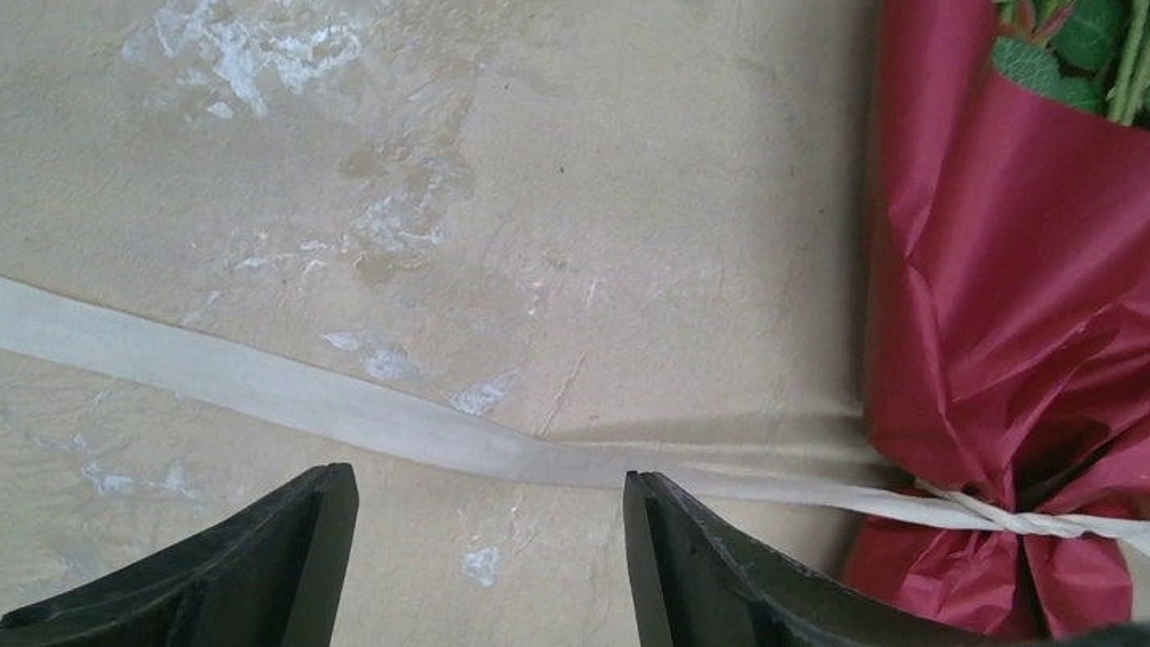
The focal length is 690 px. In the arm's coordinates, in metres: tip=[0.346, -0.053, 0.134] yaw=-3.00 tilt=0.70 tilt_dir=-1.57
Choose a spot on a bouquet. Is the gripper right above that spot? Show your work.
Bouquet: at (1030, 225)
Going straight down, the gripper lands at: (467, 385)
Offset right in the picture ≈ 0.185 m
Offset up in the picture ≈ 0.060 m
Picture right, in the arm's axes = (cos(yaw), sin(yaw)) = (cos(-3.00), sin(-3.00)) = (-0.990, -0.141)
Picture up, in the arm's axes = (-sin(yaw), cos(yaw)) = (0.141, -0.990)
Move = offset right × picture right + offset up × picture up = 0.185 × (-0.990, -0.141) + 0.060 × (0.141, -0.990) = (-0.175, -0.085) m
New position = tip + move = (0.346, -0.053) + (-0.175, -0.085) = (0.171, -0.138) m
Distance to move = √((-0.175)² + (-0.085)²) = 0.195 m
Lined up (within 0.02 m)? 0.195 ≥ 0.02, so no
